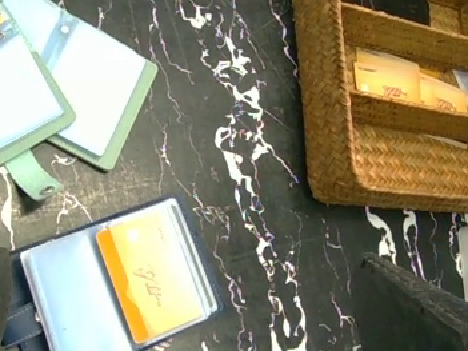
> Looking at this picture, how long is the orange card at pixel [138, 242] (m)?
0.087
> Is the orange card at pixel [138, 242] small enough across to fit a 0.1 metres opening?
Yes
> How far into the scene is the orange card at pixel [138, 242], counting from the camera (m)?
0.427
